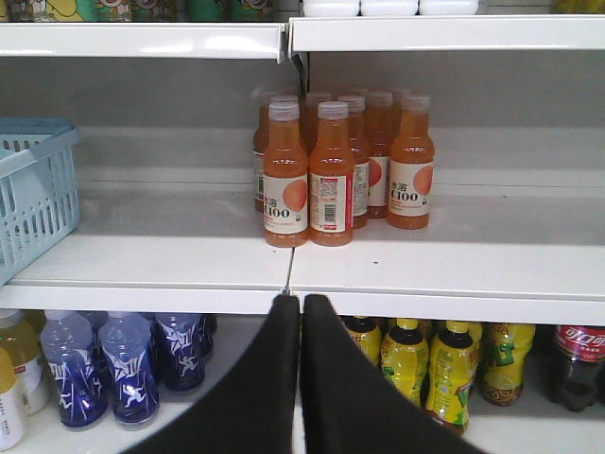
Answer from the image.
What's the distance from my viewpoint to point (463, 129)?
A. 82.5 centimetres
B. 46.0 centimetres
A. 82.5 centimetres
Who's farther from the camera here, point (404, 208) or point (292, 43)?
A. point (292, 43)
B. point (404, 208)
B. point (404, 208)
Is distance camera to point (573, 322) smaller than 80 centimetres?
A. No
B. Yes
B. Yes
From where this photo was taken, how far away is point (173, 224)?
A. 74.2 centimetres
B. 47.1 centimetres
A. 74.2 centimetres
